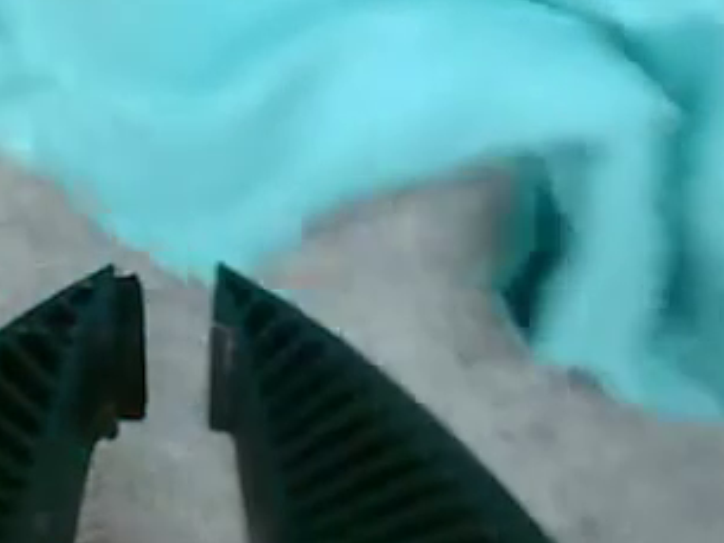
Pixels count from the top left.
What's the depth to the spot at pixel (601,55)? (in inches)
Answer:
Approximately 7.8 inches.
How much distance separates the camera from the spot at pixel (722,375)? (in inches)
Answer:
Approximately 9.5 inches.
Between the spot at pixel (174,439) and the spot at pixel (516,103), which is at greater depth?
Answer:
The spot at pixel (174,439).
